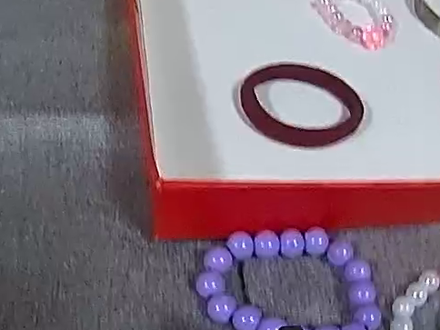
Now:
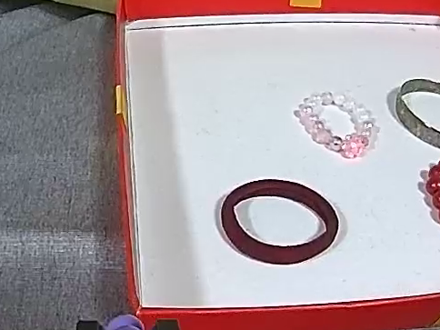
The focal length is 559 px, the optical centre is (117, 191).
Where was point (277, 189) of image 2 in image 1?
[298, 73]
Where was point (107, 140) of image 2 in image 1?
[115, 26]
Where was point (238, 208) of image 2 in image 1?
[258, 90]
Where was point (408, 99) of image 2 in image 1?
out of view
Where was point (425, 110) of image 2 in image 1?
out of view
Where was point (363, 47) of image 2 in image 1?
out of view
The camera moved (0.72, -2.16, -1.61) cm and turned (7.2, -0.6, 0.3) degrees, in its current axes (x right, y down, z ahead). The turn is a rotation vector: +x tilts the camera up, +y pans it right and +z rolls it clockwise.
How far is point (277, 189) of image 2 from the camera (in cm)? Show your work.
Same point in image 1: (298, 73)
Lens distortion: too large to triangulate
Estimated depth ≈ 25.5 cm
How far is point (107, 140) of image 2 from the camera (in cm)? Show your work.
Same point in image 1: (115, 26)
Lens distortion: too large to triangulate
Estimated depth ≈ 30.2 cm
